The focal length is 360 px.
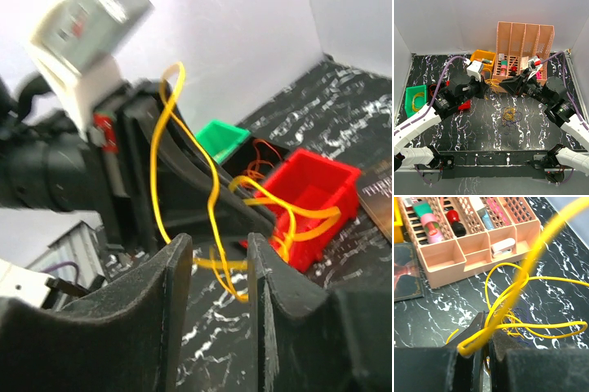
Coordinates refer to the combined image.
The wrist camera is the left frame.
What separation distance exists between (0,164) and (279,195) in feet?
1.422

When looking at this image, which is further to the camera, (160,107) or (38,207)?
(38,207)

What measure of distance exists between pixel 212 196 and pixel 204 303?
0.383 meters

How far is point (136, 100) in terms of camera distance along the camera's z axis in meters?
0.200

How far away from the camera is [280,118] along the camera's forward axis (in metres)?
0.788

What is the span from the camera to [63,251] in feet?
2.726

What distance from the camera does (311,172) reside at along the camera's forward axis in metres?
0.577

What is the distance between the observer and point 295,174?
0.578 m

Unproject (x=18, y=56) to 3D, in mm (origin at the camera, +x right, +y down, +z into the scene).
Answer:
(-307, -243, 654)

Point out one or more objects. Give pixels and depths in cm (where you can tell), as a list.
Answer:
- red bin (313, 176): 58.2 cm
- cable (281, 203)

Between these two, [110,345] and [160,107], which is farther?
[160,107]

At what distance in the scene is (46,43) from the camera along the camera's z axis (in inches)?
6.54

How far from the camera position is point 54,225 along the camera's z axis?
83.8 cm

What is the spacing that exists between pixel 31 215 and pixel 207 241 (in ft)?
2.199

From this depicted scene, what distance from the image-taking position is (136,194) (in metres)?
0.209

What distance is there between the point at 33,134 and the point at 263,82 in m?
0.745

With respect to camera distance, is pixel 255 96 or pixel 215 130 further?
pixel 255 96

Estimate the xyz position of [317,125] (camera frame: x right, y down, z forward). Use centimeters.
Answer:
(25.5, -14.8, 71.6)
